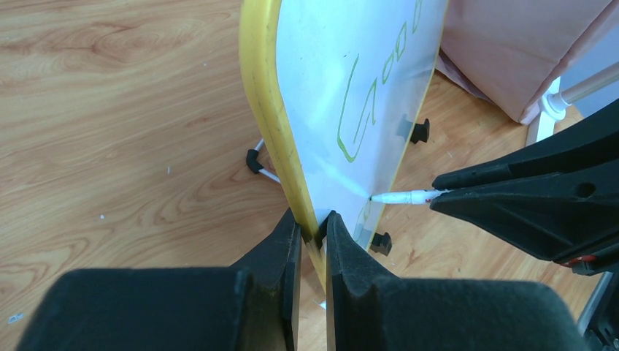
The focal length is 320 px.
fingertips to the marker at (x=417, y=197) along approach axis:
48 mm.
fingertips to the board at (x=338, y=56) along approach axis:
17 mm.
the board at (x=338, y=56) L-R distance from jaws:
Right by 8 mm.
